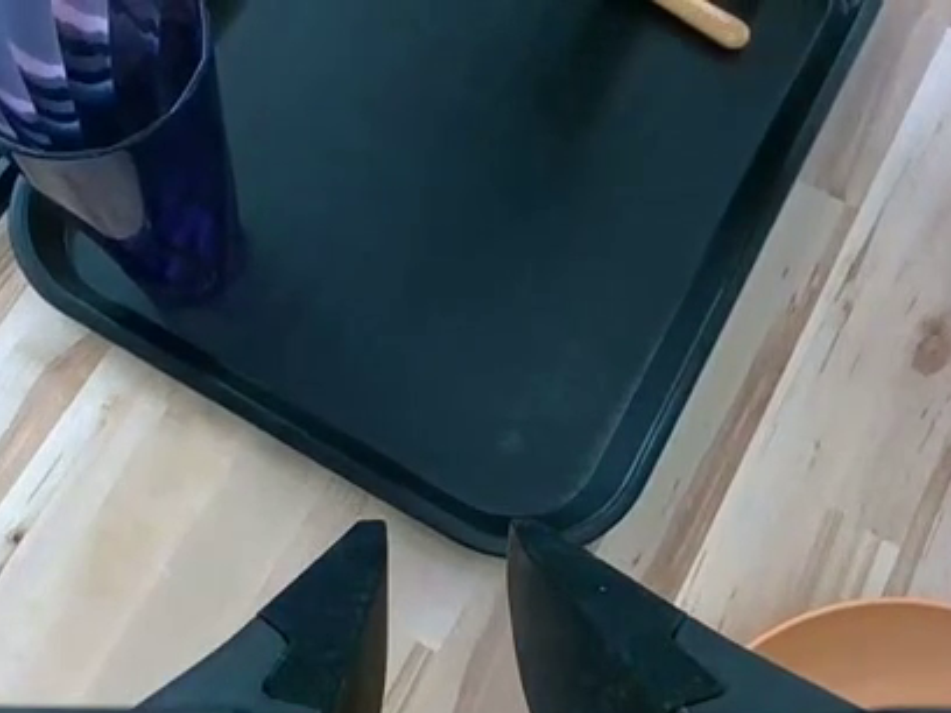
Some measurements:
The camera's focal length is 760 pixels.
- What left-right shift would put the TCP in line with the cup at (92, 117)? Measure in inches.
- Left 4.2 inches
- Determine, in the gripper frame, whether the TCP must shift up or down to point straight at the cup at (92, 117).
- Up
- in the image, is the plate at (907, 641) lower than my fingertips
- Yes
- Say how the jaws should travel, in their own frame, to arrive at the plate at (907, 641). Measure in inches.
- Right 9.1 inches; down 6.3 inches; forward 7.8 inches
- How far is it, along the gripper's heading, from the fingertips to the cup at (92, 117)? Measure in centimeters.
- 16.5 centimeters
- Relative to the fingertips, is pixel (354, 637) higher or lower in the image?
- Lower
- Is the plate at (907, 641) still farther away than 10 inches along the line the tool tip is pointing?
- No
